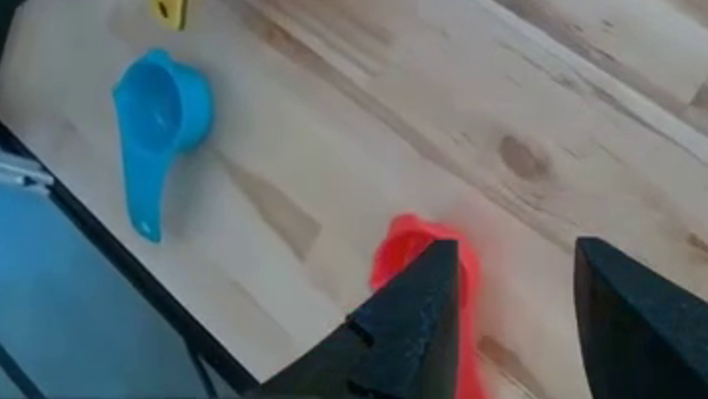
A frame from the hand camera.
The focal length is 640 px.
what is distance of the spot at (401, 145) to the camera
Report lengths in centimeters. 39.4 cm
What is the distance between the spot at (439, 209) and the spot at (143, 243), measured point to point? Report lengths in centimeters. 26.3 cm
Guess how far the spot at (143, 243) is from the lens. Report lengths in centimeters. 53.8 cm
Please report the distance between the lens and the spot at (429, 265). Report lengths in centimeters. 9.3 cm
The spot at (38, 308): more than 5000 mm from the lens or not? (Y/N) N
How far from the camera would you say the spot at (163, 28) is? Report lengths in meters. 0.493 m
